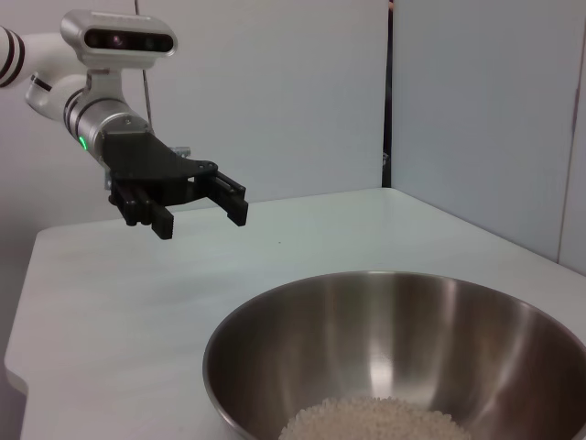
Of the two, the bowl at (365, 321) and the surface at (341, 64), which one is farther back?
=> Seen from the camera, of the bowl at (365, 321) and the surface at (341, 64) the further one is the surface at (341, 64).
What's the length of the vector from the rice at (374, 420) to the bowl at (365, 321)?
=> The distance of the rice at (374, 420) from the bowl at (365, 321) is about 73 mm.
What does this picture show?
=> A robot arm with a black gripper and a mounted camera reaches over a white table, with a metal bowl holding white grains in the foreground.
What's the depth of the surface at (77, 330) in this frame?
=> The z-distance from the camera to the surface at (77, 330) is 536 mm.
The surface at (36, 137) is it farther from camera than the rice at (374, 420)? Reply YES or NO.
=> YES.
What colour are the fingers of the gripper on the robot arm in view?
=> Black
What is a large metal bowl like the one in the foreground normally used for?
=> It is normally used for holding or mixing food ingredients.
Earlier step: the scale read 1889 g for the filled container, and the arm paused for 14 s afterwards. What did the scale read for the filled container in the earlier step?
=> 1889 g
